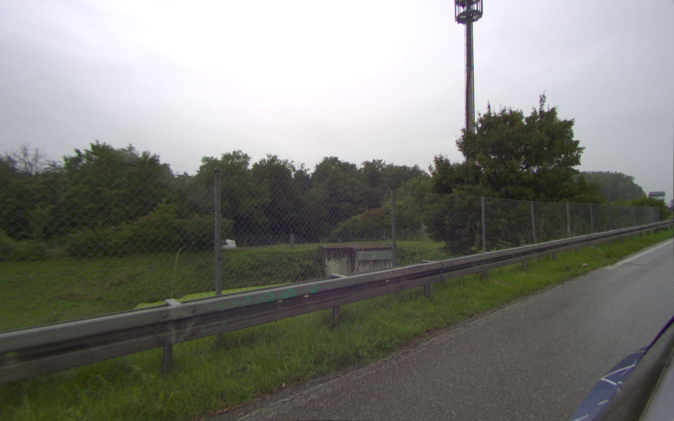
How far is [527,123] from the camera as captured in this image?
57.4 feet

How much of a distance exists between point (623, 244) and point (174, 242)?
3814 cm

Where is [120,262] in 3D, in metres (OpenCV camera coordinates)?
(-20.73, 5.30, 34.16)

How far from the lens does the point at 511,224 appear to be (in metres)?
15.3

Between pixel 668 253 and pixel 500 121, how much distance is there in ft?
27.1

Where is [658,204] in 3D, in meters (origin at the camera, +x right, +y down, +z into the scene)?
(22.98, -0.18, 24.54)

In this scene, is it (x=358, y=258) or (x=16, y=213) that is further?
(x=16, y=213)

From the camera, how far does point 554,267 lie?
27.8ft

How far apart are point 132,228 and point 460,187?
3315cm

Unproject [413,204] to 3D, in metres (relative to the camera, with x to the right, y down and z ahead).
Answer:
(13.27, -0.30, 57.00)

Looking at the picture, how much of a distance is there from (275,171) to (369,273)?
39322 mm

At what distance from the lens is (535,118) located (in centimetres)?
1732

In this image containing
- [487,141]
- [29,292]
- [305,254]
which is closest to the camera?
[487,141]

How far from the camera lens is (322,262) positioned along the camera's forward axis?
42.0 m

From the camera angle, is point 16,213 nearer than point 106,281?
No

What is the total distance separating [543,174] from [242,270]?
30.2 metres

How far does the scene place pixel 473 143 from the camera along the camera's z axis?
18.3 m

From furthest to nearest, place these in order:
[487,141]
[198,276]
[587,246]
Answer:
[198,276], [487,141], [587,246]

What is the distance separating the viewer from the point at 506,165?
16864 millimetres

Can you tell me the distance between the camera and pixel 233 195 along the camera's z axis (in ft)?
204

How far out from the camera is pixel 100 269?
3244cm

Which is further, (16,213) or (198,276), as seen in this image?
(16,213)

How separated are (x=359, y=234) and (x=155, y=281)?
2922 centimetres
